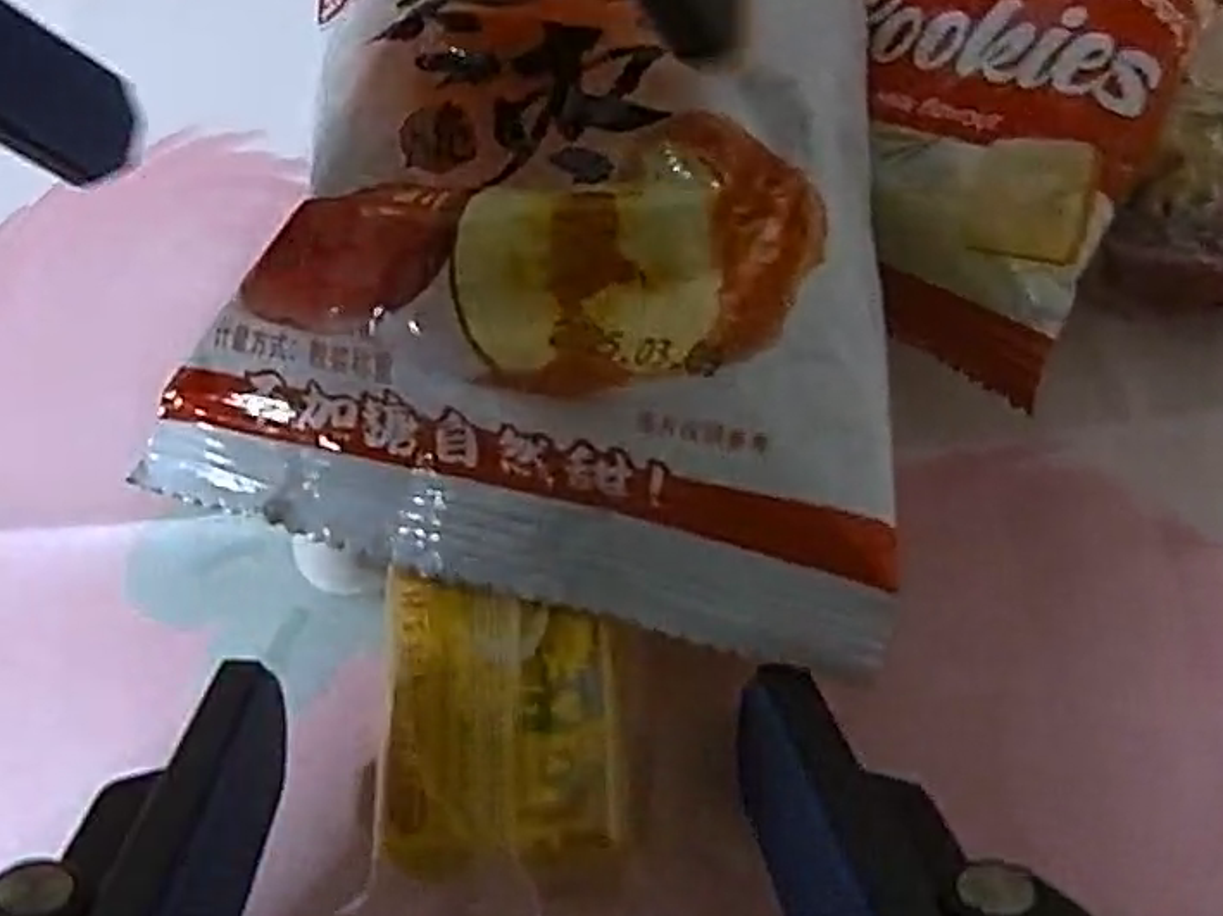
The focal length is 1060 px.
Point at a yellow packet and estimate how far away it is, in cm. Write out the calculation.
Pixel: (508, 739)
Edge pixels: (389, 723), (626, 731)
Apparent size = √((626 - 389)² + (731 - 723)²) = 237 px
True size ≈ 2.8 cm
Distance = focal length · true size / apparent size = 1060 · 2.8 / 237 = 12.5 cm
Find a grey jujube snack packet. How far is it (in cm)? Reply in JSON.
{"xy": [559, 271], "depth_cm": 12.2}
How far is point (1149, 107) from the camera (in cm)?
11.6
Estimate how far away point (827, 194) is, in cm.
12.1
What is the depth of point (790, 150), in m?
0.122
